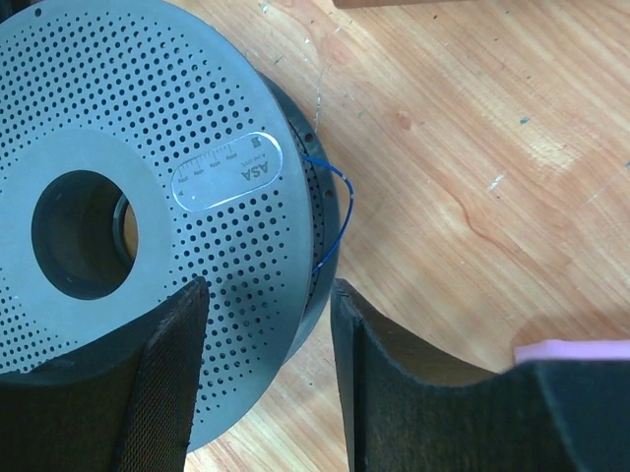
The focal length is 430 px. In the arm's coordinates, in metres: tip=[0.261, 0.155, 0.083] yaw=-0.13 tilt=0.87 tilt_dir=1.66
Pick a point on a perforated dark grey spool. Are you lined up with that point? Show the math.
Perforated dark grey spool: pixel (107, 88)
Spot straight below the gripper: (274, 287)
Offset right in the image ≈ -0.070 m
Offset up in the image ≈ 0.077 m
Image right, in the arm's axes = (cos(yaw), sin(yaw)) = (cos(-0.13), sin(-0.13)) = (0.992, -0.130)
Image up, in the arm's axes = (-sin(yaw), cos(yaw)) = (0.130, 0.992)
Move = offset right · image right + offset up · image up = -0.070 · (0.992, -0.130) + 0.077 · (0.130, 0.992) = (-0.059, 0.085) m
Goal = tip + move = (0.261, 0.155) + (-0.059, 0.085) = (0.202, 0.240) m
Length of the move = √((-0.059)² + 0.085²) = 0.103 m
Lined up (within 0.02 m)? 0.103 ≥ 0.02, so no
